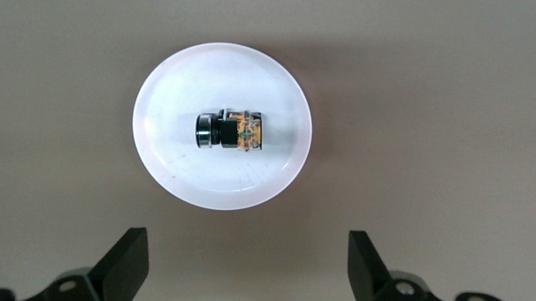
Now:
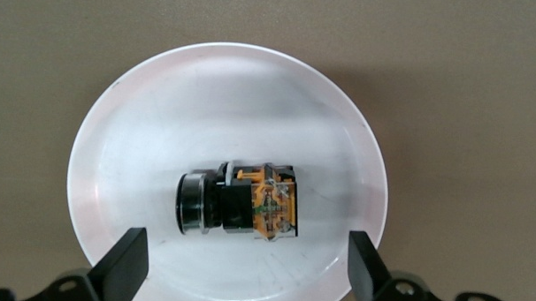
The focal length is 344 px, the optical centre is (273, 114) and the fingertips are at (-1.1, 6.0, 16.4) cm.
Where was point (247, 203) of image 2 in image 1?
[235, 131]
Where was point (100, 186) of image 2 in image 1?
[148, 122]
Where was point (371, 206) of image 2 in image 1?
[303, 138]
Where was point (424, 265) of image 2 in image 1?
[334, 173]
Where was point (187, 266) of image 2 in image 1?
[198, 170]
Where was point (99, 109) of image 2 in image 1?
[152, 78]
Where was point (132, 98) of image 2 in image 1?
[169, 71]
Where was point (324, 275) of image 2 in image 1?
[277, 177]
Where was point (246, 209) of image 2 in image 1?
[234, 134]
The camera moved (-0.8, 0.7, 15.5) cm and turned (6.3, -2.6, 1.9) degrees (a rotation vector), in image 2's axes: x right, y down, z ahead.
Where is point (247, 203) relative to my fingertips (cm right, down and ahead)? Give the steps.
Same point in image 1: (235, 131)
Lens distortion: small
With the camera's turn undone = (235, 131) rotated by (-6.3, 2.6, -1.9) degrees = (252, 170)
Disparity in y = 170 - 203 = -33 px
Pixels from centre = 170 - 114 = 56 px
Depth = (focal length * move down - pixels from centre * move ahead) / disparity = (344 * 0.7 - 56 * 15.5) / (-33) = (240.8 - 868) / (-33) = -627.2 / (-33) = 19.0 cm
Right of the camera = (x - centre x) * depth / focal length = (247 - 273) * 19.0 / 344 = -1.4 cm
Down from the camera = (y - centre y) * depth / focal length = (203 - 114) * 19.0 / 344 = 4.9 cm
Offset = (right, down, depth) - fingertips = (-1.4, 4.9, 19.0) - (-1.1, 6.0, 16.4) = (-0.3, -1.1, 2.6) cm
Is that point where the fingertips would close? no
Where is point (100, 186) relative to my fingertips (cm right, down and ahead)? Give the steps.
Same point in image 1: (148, 122)
Lens distortion: small
With the camera's turn undone = (148, 122) rotated by (-6.3, 2.6, -1.9) degrees = (165, 164)
Disparity in x = 165 - 100 = 65 px
Pixels from centre = 165 - 273 = -108 px
Depth = (focal length * move right - pixels from centre * move ahead) / disparity = (344 * (-0.8) - (-108) * 15.5) / 65 = (-275.2 - (-1674)) / 65 = 1398.8 / 65 = 21.5 cm
Right of the camera ≈ -11.0 cm
Down from the camera ≈ 4.6 cm
Offset = (right, down, depth) - fingertips = (-11.0, 4.6, 21.5) - (-1.1, 6.0, 16.4) = (-9.9, -1.4, 5.1) cm
Is that point where the fingertips would close? no
